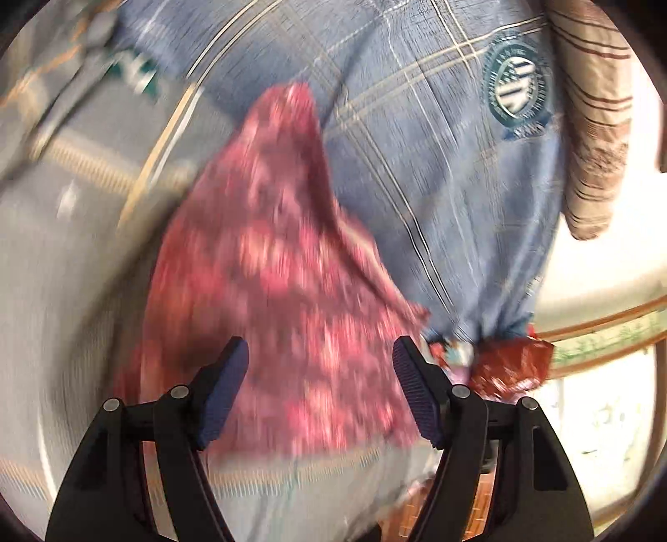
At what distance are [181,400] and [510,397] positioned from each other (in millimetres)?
878

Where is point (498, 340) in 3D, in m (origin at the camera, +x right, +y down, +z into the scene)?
(0.582, 0.220, 0.679)

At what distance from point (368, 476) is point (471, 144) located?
43.9 centimetres

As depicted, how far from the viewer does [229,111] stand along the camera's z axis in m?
0.19

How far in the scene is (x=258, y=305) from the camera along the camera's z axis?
6.46 inches

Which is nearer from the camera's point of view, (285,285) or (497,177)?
(285,285)

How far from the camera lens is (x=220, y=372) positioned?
0.280 feet

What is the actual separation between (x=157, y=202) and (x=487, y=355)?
0.86 m

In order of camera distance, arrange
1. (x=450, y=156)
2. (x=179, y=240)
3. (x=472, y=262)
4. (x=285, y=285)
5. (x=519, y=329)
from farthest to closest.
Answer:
(x=519, y=329) > (x=472, y=262) > (x=450, y=156) > (x=285, y=285) > (x=179, y=240)

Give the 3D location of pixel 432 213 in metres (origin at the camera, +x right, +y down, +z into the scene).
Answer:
(0.153, -0.084, 0.326)

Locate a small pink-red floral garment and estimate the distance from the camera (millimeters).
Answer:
(275, 284), 181 millimeters

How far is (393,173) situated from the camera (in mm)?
273

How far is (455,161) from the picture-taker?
10.51 inches

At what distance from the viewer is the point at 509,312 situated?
2.174 feet

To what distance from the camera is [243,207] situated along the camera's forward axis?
0.17 metres

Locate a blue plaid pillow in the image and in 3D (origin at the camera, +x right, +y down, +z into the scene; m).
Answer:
(438, 167), at (0.142, -0.130, 0.271)

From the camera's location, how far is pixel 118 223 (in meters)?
0.11

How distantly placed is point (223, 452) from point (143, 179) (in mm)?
177

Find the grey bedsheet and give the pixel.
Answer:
(63, 271)

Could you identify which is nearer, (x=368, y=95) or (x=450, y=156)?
(x=368, y=95)
